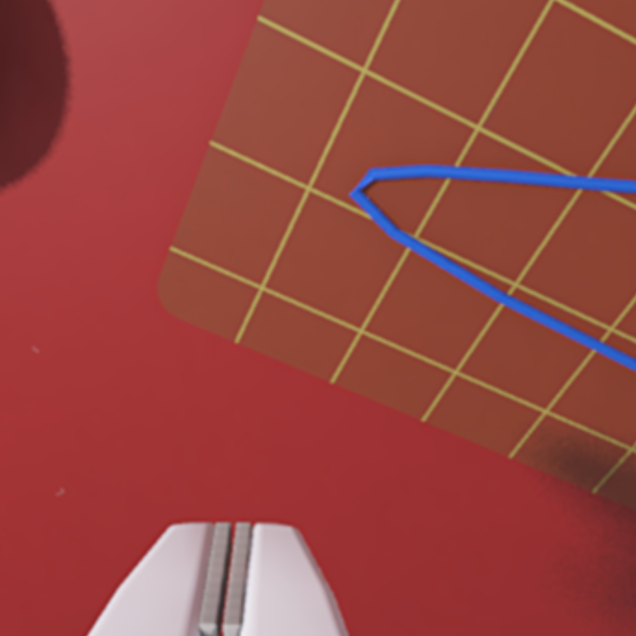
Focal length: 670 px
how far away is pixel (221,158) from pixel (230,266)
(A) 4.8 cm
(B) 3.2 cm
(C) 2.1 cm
B
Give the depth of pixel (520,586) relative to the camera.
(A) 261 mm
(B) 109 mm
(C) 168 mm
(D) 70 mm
A
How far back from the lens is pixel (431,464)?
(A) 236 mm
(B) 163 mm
A
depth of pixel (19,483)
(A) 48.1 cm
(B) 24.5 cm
B
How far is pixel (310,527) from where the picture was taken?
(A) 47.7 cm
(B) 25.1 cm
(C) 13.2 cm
B
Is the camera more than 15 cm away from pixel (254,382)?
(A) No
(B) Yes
B
